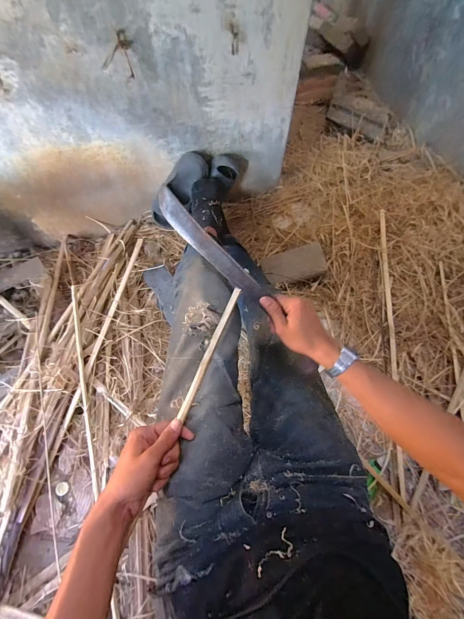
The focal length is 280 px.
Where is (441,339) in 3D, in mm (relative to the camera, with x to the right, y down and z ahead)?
(655, 95, 873)

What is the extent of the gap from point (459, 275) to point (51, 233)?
144.2 centimetres

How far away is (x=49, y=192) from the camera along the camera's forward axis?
0.877m

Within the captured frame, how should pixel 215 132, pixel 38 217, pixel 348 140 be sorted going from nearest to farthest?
pixel 215 132
pixel 38 217
pixel 348 140

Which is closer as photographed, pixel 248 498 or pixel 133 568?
pixel 248 498

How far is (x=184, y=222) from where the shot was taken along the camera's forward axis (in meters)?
0.446

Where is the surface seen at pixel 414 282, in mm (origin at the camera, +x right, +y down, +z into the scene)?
(604, -91, 923)

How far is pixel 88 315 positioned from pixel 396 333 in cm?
98.4

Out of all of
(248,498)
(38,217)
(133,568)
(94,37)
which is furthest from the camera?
(38,217)

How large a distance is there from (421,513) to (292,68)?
3.968ft

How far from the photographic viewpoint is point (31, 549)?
2.303 feet

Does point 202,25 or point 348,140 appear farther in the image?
point 348,140

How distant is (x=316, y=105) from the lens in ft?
4.541

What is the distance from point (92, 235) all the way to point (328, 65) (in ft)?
4.508

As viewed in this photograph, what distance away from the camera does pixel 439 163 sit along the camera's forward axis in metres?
1.082

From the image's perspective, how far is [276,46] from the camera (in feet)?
2.236

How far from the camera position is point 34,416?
776 millimetres

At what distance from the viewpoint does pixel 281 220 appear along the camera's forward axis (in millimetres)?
1104

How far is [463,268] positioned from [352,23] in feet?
4.415

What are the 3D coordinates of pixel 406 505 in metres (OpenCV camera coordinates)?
(0.451, 0.506, 0.720)

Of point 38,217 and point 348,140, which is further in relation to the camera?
point 348,140

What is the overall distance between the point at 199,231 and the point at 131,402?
59.9 centimetres

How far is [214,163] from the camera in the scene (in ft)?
2.918
